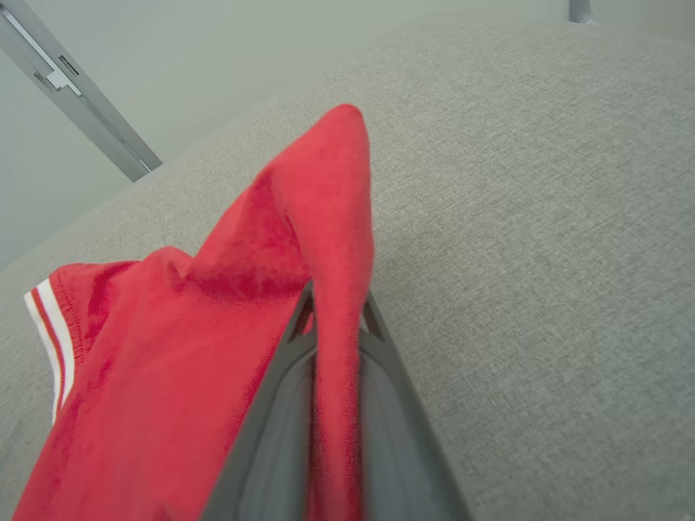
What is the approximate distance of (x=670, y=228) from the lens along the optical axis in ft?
0.469

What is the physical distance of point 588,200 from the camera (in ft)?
0.536

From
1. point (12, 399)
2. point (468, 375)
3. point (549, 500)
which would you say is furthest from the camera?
point (12, 399)

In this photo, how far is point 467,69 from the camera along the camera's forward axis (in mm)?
274

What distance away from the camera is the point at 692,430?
10.8 cm

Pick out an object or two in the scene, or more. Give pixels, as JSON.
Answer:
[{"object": "red cloth", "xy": [184, 362]}]

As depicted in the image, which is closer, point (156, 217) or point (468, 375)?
point (468, 375)

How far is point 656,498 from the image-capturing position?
0.103 m

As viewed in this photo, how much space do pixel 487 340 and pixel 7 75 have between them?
795 mm

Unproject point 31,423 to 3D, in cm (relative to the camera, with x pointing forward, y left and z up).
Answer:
(19.3, 18.6, -9.7)

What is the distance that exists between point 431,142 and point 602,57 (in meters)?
0.116

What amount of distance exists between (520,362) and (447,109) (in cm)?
17.7

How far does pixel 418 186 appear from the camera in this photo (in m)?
0.206

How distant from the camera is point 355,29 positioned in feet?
2.222

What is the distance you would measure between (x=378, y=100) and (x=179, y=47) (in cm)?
50.7

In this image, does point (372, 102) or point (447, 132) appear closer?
point (447, 132)

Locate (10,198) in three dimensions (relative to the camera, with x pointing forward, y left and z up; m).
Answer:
(0.628, 0.649, 0.120)

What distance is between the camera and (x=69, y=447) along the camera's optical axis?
14.1cm
